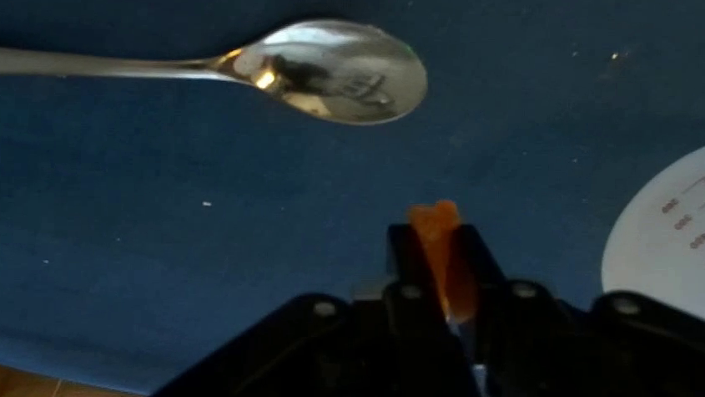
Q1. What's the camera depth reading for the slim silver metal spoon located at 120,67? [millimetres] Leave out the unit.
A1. 182

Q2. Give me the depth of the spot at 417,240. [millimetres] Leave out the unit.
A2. 157

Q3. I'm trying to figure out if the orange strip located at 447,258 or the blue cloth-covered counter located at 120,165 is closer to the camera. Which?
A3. orange strip

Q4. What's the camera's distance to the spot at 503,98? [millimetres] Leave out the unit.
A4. 216

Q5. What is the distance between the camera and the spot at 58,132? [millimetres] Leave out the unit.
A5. 193

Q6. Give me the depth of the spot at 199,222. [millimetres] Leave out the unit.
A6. 225

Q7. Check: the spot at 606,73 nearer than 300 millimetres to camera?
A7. yes

